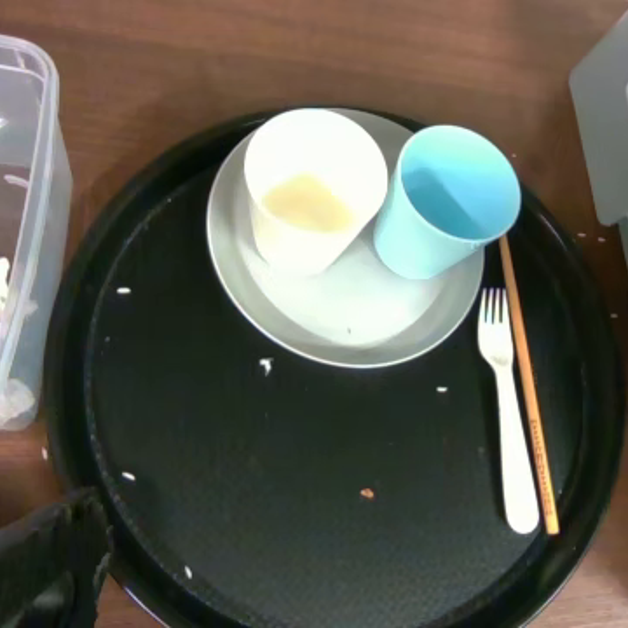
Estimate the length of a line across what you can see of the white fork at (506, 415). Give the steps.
Real span ≈ 16.3 cm
Edge pixels: (488, 290), (524, 532)
Span in pixels = √((524 - 488)² + (532 - 290)²) = 245 px
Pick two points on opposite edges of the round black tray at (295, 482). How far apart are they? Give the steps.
Real span ≈ 36.5 cm
Edge pixels: (46, 367), (621, 372)
Span in pixels = √((621 - 46)² + (372 - 367)²) = 575 px
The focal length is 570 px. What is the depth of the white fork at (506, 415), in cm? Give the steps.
Depth = focal length × real span / span in pixels = 570 × 16.3 / 245 = 37.9 cm
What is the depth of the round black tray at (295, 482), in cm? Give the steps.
Depth = focal length × real span / span in pixels = 570 × 36.5 / 575 = 36.2 cm
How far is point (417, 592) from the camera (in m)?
0.33
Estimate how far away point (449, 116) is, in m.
0.46
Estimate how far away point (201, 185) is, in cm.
37.2
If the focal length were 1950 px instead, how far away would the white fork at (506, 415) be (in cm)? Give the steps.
Depth = focal length × real span / span in pixels = 1950 × 16.3 / 245 = 129.7 cm
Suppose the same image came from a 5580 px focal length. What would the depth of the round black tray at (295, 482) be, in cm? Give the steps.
Depth = focal length × real span / span in pixels = 5580 × 36.5 / 575 = 354.2 cm
